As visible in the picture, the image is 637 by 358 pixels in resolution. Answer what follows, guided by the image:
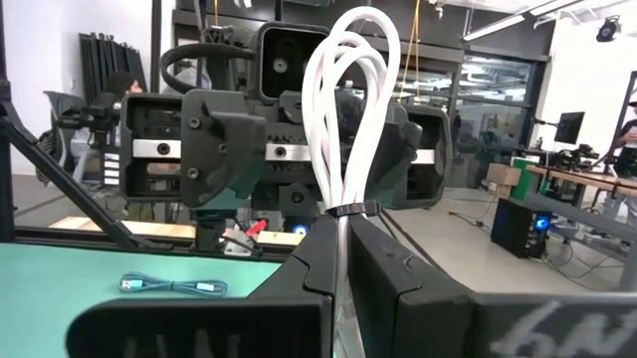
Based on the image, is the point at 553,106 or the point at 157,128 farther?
the point at 553,106

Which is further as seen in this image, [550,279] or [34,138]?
[550,279]

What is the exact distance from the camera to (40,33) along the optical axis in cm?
351.4

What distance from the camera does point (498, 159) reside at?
16.203ft

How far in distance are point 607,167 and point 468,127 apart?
1.937 meters

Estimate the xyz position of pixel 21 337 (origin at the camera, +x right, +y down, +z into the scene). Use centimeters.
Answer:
(-34.4, 18.9, 37.6)

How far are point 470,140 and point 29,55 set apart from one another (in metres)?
5.653

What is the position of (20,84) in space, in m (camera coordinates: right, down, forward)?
(-3.174, -0.983, 3.444)

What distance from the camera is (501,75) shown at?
4.729 m

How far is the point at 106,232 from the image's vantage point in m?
0.581

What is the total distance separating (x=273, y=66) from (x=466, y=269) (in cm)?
286.2

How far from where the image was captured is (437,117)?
200 millimetres

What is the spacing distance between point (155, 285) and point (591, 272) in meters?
3.482

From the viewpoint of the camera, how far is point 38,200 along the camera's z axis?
2.862 meters

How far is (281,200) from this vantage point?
0.183 meters

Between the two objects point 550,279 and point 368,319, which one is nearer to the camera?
point 368,319

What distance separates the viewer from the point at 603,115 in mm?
3871

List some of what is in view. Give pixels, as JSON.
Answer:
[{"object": "black tie", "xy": [350, 211]}, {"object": "gathered strands", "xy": [344, 231]}]
